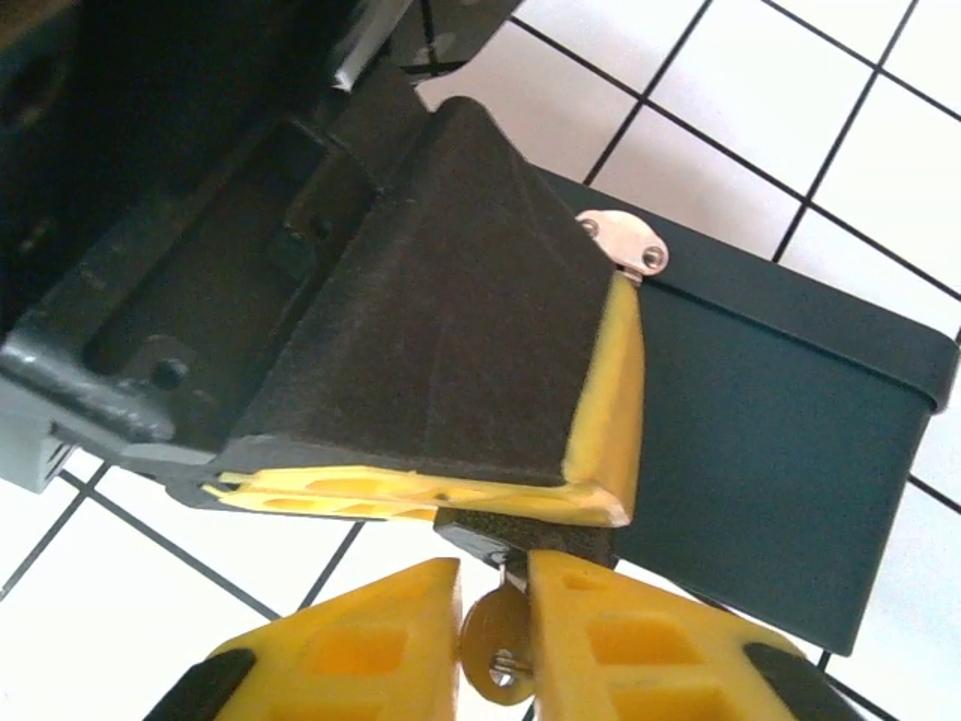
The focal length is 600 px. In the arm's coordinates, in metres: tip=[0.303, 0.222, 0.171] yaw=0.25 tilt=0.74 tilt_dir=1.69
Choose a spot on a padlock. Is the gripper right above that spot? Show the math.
Padlock: pixel (518, 535)
Going straight down, the gripper lands at: (493, 585)
Error right in the picture ≈ 0.003 m
Error up in the picture ≈ 0.008 m
Picture right, in the arm's axes = (cos(yaw), sin(yaw)) = (cos(0.25), sin(0.25)) = (0.969, 0.247)
Picture up, in the arm's axes = (-sin(yaw), cos(yaw)) = (-0.247, 0.969)
Move = error right * picture right + error up * picture up = 0.003 * (0.969, 0.247) + 0.008 * (-0.247, 0.969) = (0.001, 0.008) m
New position = tip + move = (0.303, 0.222) + (0.001, 0.008) = (0.304, 0.230) m
Length of the move = sqrt(0.001^2 + 0.008^2) = 0.008 m
Lined up (within 0.02 m)? 0.008 < 0.02, so yes
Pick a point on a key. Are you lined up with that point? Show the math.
Key: pixel (496, 661)
Going straight down, the gripper lands at: (493, 585)
Error right in the picture ≈ -0.001 m
Error up in the picture ≈ -0.010 m
Picture right, in the arm's axes = (cos(yaw), sin(yaw)) = (cos(0.25), sin(0.25)) = (0.969, 0.247)
Picture up, in the arm's axes = (-sin(yaw), cos(yaw)) = (-0.247, 0.969)
Move = error right * picture right + error up * picture up = -0.001 * (0.969, 0.247) + (-0.010) * (-0.247, 0.969) = (0.002, -0.010) m
New position = tip + move = (0.303, 0.222) + (0.002, -0.010) = (0.305, 0.212) m
Length of the move = sqrt(0.002^2 + (-0.010)^2) = 0.010 m
Lined up (within 0.02 m)? 0.010 < 0.02, so yes
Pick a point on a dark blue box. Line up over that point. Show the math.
Dark blue box: pixel (766, 436)
Going straight down, the gripper lands at: (493, 585)
Error right in the picture ≈ 0.066 m
Error up in the picture ≈ 0.029 m
Picture right, in the arm's axes = (cos(yaw), sin(yaw)) = (cos(0.25), sin(0.25)) = (0.969, 0.247)
Picture up, in the arm's axes = (-sin(yaw), cos(yaw)) = (-0.247, 0.969)
Move = error right * picture right + error up * picture up = 0.066 * (0.969, 0.247) + 0.029 * (-0.247, 0.969) = (0.057, 0.044) m
New position = tip + move = (0.303, 0.222) + (0.057, 0.044) = (0.360, 0.266) m
Length of the move = sqrt(0.057^2 + 0.044^2) = 0.072 m
Already lined up (within 0.02 m)? 0.072 >= 0.02, so no
